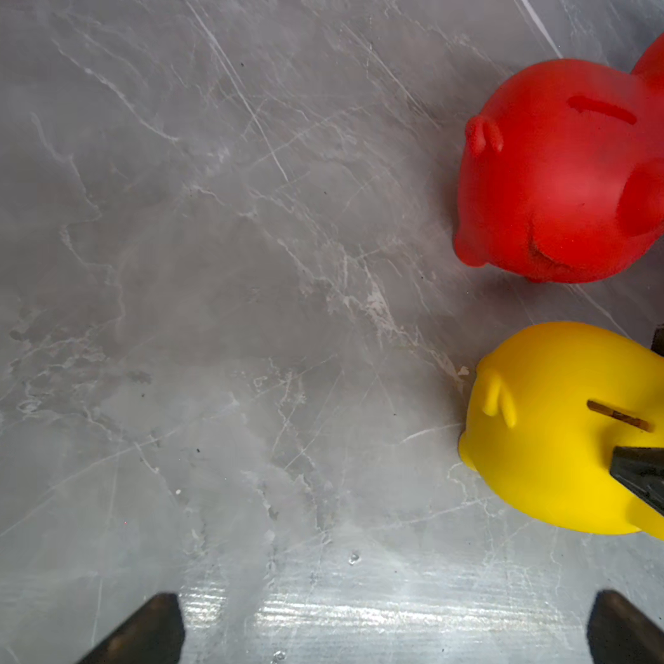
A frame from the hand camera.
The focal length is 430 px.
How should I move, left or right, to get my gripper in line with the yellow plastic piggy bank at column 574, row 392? right
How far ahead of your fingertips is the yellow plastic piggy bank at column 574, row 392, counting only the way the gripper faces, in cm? approximately 10.3 centimeters
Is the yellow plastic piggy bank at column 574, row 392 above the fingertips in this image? yes
